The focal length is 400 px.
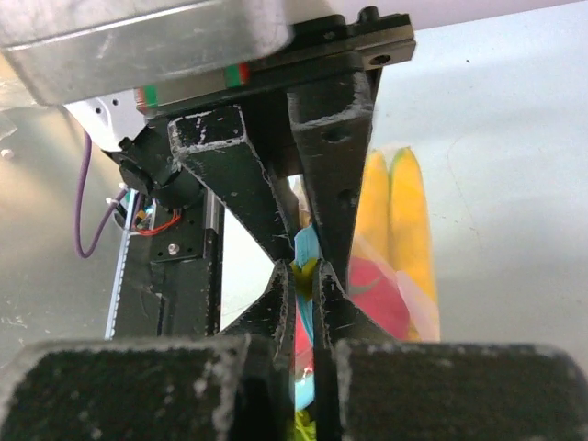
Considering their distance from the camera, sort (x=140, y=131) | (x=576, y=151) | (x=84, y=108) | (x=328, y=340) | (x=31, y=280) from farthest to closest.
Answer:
(x=31, y=280)
(x=576, y=151)
(x=140, y=131)
(x=84, y=108)
(x=328, y=340)

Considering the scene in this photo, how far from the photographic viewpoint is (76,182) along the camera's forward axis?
0.615 metres

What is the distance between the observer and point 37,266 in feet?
1.806

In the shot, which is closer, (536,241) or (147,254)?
(536,241)

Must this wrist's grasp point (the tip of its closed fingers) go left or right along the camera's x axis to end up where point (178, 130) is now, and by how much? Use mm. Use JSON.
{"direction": "left", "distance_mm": 35}

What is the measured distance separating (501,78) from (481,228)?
9.81 inches

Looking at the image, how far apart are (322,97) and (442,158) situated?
454mm

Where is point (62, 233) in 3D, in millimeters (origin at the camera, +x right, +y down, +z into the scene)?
(-328, 19, 570)

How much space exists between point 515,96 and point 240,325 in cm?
58.8

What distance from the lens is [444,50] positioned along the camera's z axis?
604 mm

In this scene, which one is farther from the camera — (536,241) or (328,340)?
(536,241)

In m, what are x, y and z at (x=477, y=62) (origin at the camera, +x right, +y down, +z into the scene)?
(0.275, -0.236, 0.579)

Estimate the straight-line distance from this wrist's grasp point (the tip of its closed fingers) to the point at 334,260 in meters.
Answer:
0.012

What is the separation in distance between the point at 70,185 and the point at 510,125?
25.34 inches

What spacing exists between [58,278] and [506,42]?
72.9 centimetres

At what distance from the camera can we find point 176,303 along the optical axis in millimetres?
483

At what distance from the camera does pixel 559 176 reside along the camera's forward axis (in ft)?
1.535

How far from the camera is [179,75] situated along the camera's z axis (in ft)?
0.207

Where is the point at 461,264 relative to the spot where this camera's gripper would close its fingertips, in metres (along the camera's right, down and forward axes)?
(0.186, 0.032, 0.291)

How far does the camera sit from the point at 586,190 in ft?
1.486

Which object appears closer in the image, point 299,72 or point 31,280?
point 299,72

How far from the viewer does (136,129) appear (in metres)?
0.414

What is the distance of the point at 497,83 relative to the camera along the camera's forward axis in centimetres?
55.3

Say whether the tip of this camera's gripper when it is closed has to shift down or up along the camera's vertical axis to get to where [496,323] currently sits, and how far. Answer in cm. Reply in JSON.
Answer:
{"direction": "down", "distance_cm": 9.0}

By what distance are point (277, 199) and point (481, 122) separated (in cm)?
48.9

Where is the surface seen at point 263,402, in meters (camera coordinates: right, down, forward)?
(-0.003, 0.021, 0.044)

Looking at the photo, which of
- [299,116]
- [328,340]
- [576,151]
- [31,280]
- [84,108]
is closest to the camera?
[328,340]
